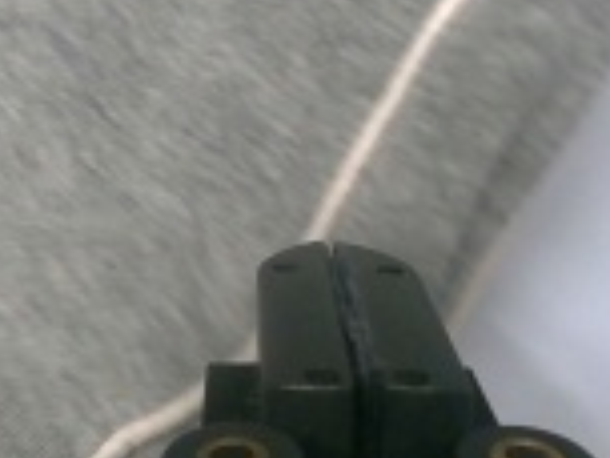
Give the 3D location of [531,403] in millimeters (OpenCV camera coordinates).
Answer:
(30, 24, 117)

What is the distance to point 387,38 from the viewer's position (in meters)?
0.124

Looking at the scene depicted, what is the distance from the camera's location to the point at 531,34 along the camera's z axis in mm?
120

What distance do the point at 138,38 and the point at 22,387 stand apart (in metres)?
0.054

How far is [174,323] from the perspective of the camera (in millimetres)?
110

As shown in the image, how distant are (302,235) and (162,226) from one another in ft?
0.061

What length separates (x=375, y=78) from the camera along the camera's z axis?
0.400 feet

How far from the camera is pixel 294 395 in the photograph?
80 millimetres

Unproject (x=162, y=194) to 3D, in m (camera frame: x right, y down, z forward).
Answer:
(-0.019, -0.004, 0.118)

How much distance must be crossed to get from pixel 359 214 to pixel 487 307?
2.0cm

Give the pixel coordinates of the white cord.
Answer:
(407, 66)

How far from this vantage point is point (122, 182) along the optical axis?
4.69 inches

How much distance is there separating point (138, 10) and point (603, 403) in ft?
0.285

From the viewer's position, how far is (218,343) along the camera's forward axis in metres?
0.109

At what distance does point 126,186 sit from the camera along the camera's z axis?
11.9 cm
